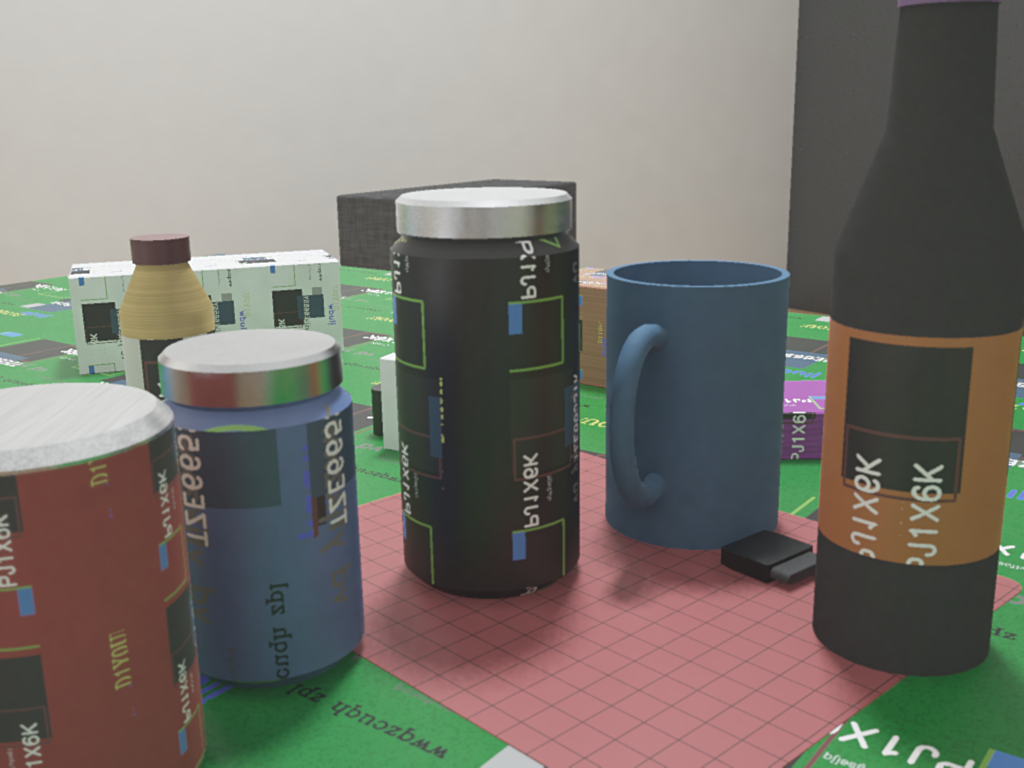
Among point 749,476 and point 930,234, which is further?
point 749,476

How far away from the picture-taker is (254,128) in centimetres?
276.3

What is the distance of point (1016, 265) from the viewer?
1.086 feet

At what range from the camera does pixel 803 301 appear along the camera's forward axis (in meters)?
4.19

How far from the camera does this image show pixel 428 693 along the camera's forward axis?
1.163 ft

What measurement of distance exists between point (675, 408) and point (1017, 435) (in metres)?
0.28

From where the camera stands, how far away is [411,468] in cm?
41.8

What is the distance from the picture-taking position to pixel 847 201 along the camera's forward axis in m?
3.96

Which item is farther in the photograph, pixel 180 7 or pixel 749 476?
pixel 180 7

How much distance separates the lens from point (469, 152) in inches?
125.58

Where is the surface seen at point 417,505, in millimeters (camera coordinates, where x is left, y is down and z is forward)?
(37, 47, 419)

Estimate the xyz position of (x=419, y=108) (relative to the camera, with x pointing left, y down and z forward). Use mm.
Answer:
(262, -779, 3055)

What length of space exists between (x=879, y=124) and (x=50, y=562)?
12.893 ft

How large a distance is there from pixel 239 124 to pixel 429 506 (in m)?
2.51

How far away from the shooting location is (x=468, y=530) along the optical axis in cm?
40.9

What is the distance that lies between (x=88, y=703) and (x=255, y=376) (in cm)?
10.5

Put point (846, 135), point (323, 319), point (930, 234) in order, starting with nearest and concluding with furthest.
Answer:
point (930, 234), point (323, 319), point (846, 135)
